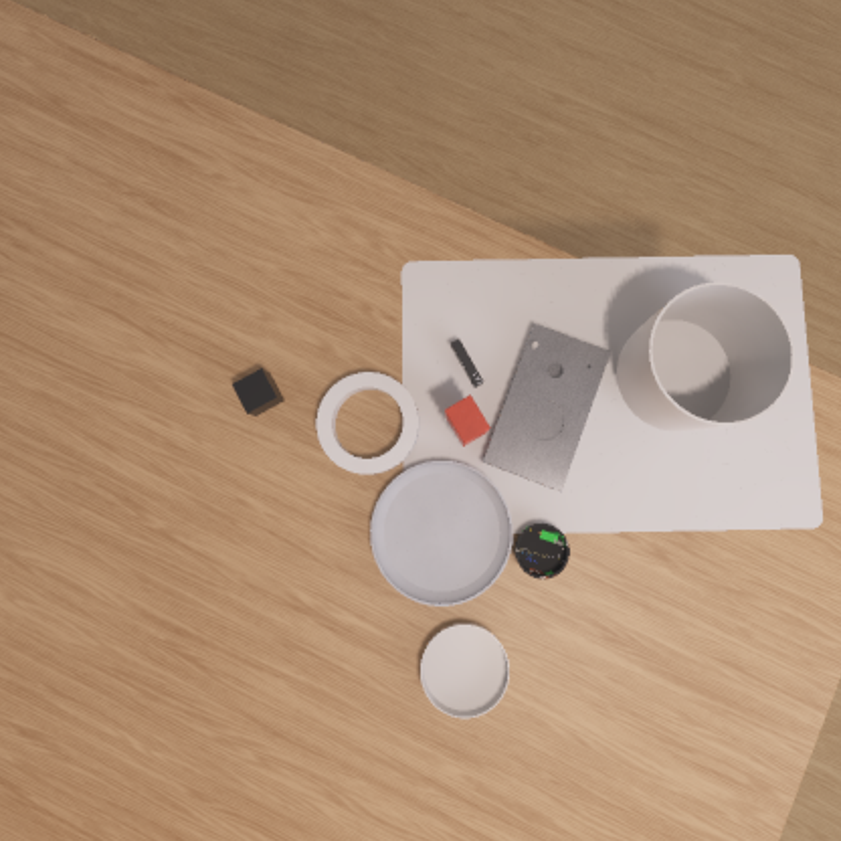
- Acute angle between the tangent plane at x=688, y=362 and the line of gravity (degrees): 90
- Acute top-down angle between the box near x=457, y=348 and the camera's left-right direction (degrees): 61
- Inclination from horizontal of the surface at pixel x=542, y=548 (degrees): 0
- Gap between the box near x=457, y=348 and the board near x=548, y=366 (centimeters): 3
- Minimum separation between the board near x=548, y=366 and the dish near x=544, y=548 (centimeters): 4
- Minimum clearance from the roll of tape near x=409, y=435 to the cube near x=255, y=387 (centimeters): 4
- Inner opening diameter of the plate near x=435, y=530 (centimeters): 14
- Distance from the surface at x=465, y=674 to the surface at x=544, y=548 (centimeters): 15
